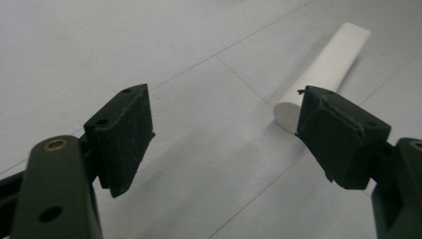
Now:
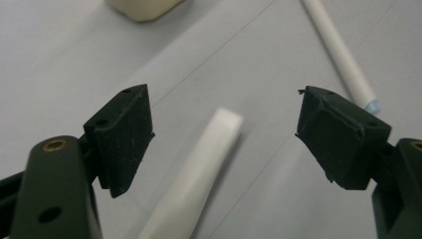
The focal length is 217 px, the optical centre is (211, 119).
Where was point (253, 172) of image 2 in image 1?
[369, 88]
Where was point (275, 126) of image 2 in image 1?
[388, 57]
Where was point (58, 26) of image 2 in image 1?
out of view
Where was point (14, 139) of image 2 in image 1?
[136, 33]
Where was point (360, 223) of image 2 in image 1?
out of view
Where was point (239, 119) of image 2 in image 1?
[366, 32]
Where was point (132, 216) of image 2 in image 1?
[252, 104]
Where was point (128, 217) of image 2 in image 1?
[248, 104]
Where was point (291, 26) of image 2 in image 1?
out of view
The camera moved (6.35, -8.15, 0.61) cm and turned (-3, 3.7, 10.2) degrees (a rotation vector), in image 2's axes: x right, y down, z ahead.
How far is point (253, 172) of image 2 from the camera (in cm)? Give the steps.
Match in image 1: (369, 88)
Lens distortion: small
Without the rotation = (369, 88) rotated by (3, -3.7, -10.2) degrees = (342, 52)
Disparity in y = 52 - 172 = -120 px
Pixels from centre = 52 - 119 = -67 px
Depth = (focal length * move down - pixels from centre * move ahead) / disparity = (217 * (-8.15) - (-67) * 0.61) / (-120) = (-1768.55 - (-40.87)) / (-120) = -1727.68 / (-120) = 14.4 cm
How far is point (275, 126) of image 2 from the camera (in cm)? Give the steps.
Match in image 1: (388, 57)
Lens distortion: small
Without the rotation = (388, 57) rotated by (3, -3.7, -10.2) degrees = (355, 19)
Disparity in y = 19 - 126 = -107 px
Pixels from centre = 19 - 119 = -100 px
Depth = (focal length * move down - pixels from centre * move ahead) / disparity = (217 * (-8.15) - (-100) * 0.61) / (-107) = (-1768.55 - (-61)) / (-107) = -1707.55 / (-107) = 16.0 cm
